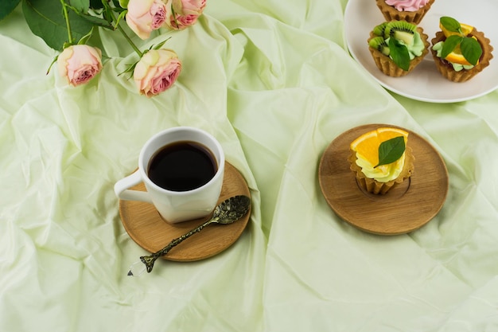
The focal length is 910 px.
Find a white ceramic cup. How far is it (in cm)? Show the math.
Pixel: (170, 197)
Opposite edges: (122, 199), (224, 158)
Size in the image = √((224 − 122)² + (199 − 158)²) = 110 px
Physical size ≈ 10.0 cm
Depth = focal length × physical size ÷ size in the image = 910 × 10.0 ÷ 110 = 82.7 cm
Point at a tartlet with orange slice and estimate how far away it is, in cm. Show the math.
Pixel: (381, 159)
Opposite edges: (362, 188), (402, 129)
Size in the image = √((402 − 362)² + (188 − 129)²) = 71 px
Physical size ≈ 6.7 cm
Depth = focal length × physical size ÷ size in the image = 910 × 6.7 ÷ 71 = 85.9 cm
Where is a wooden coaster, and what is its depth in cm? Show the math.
Pixel: (165, 231)
Opposite edges: (129, 234), (250, 215)
Size in the image = √((250 − 129)² + (234 − 215)²) = 122 px
Physical size ≈ 11.5 cm
Depth = focal length × physical size ÷ size in the image = 910 × 11.5 ÷ 122 = 85.8 cm
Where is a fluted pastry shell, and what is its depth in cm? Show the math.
Pixel: (463, 72)
Opposite edges: (436, 65), (492, 51)
Size in the image = √((492 − 436)² + (65 − 51)²) = 58 px
Physical size ≈ 6.2 cm
Depth = focal length × physical size ÷ size in the image = 910 × 6.2 ÷ 58 = 97.3 cm
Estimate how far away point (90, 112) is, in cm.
94.5
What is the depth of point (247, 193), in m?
0.883
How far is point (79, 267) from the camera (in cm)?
84.1
